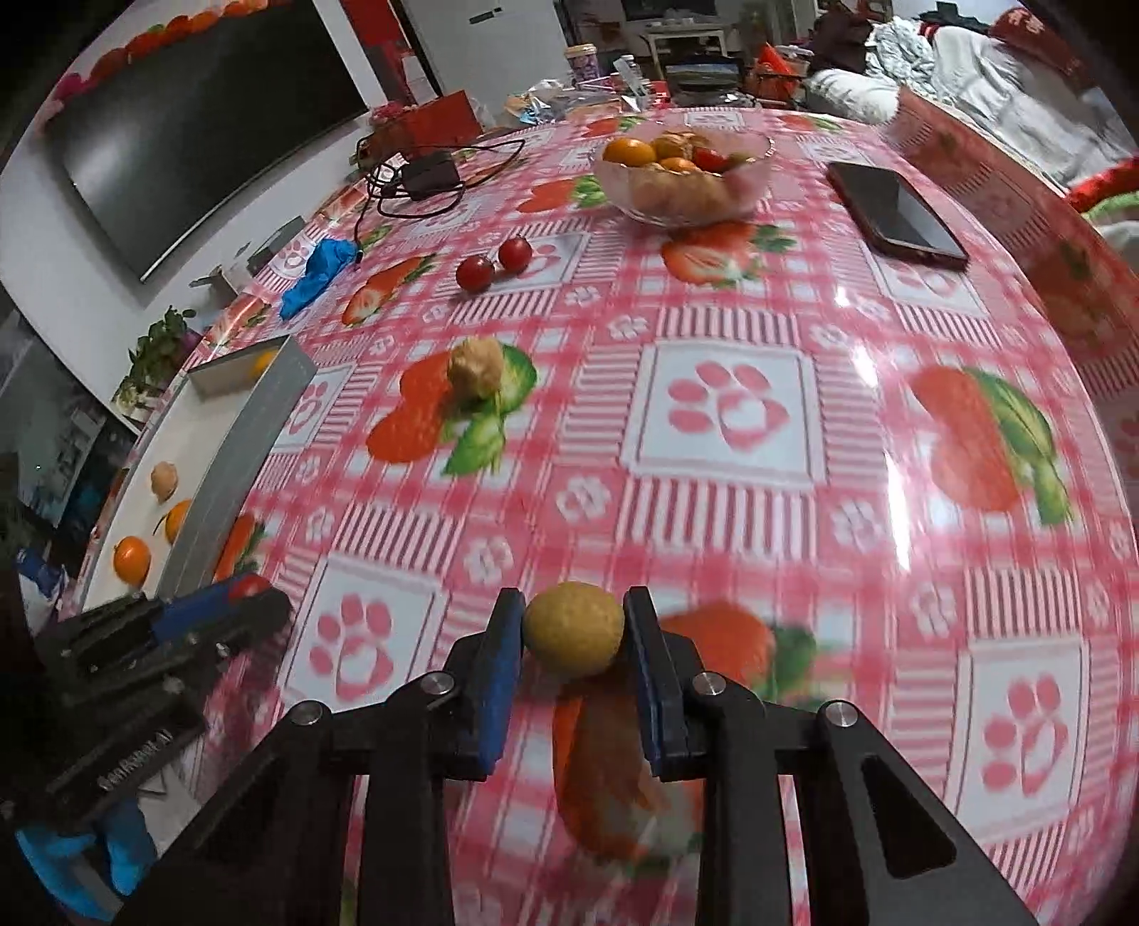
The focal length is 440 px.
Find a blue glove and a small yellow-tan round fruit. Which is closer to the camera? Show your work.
Blue glove: at (319, 277), depth ≈ 34.5 cm
Small yellow-tan round fruit: at (574, 628), depth ≈ 10.3 cm
Depths: 10.3 < 34.5
Closer to the camera: small yellow-tan round fruit
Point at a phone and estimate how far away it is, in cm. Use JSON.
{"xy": [897, 211], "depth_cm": 19.6}
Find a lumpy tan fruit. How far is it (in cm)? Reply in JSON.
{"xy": [475, 366], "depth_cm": 17.7}
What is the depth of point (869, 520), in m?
0.123
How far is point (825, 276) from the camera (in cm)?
18.7
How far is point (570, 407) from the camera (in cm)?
18.0
